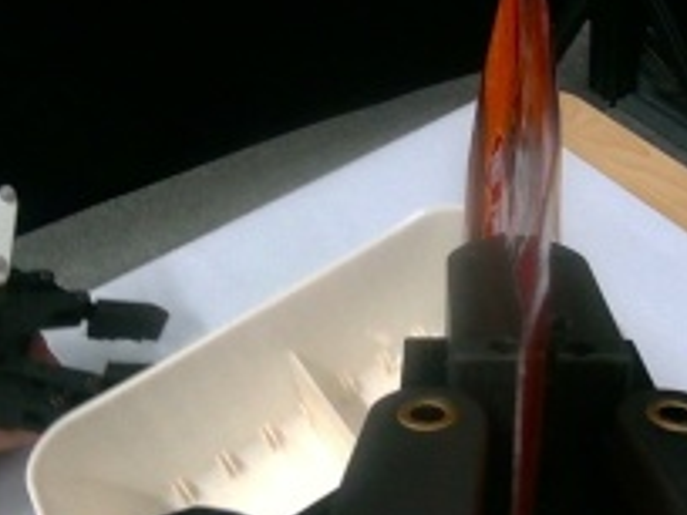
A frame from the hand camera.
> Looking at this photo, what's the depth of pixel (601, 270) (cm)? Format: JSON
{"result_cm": 44.4}
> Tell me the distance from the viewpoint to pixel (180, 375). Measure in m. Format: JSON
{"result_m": 0.343}
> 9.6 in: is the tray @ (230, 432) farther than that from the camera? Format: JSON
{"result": true}
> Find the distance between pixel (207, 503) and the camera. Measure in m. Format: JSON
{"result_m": 0.387}
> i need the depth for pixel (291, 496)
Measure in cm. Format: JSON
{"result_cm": 37.9}
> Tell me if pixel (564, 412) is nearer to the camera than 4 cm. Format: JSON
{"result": false}
